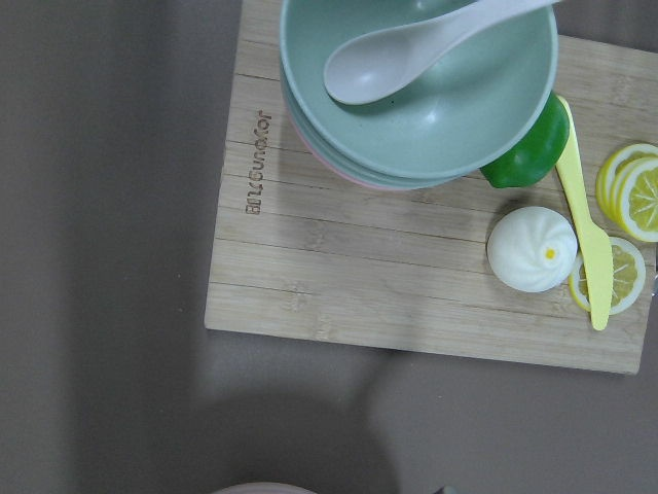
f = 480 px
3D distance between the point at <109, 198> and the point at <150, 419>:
0.164 m
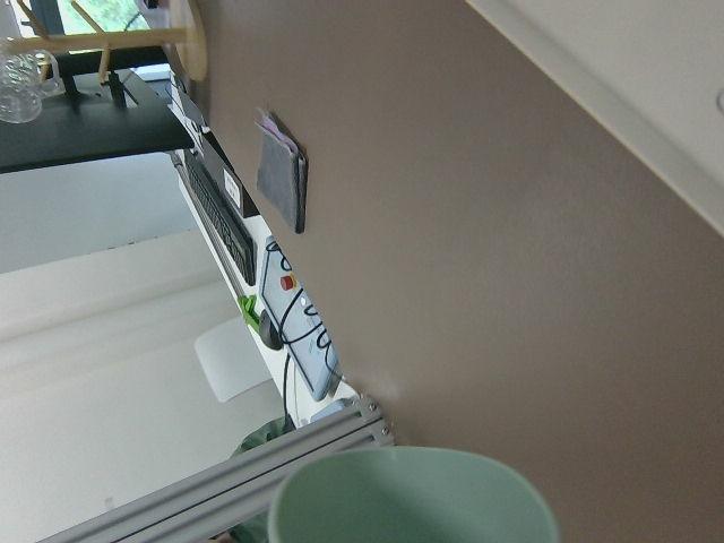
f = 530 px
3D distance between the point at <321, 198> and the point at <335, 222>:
0.033 m
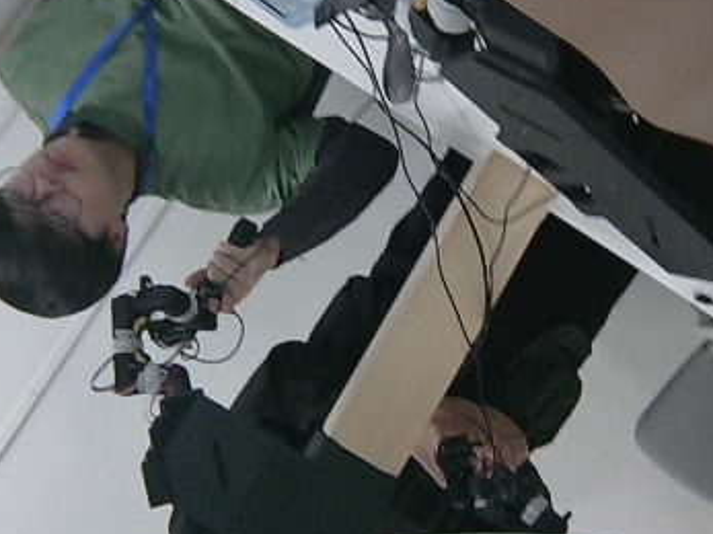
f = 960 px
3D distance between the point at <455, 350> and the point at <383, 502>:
0.198 m
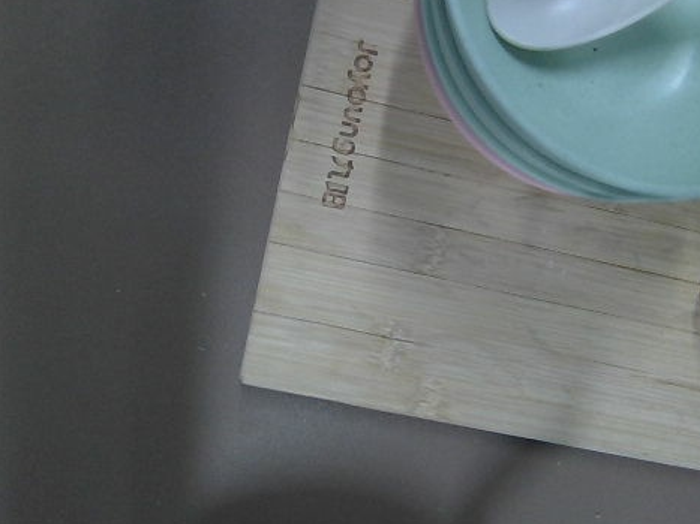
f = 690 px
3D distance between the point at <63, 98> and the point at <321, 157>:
0.114 m
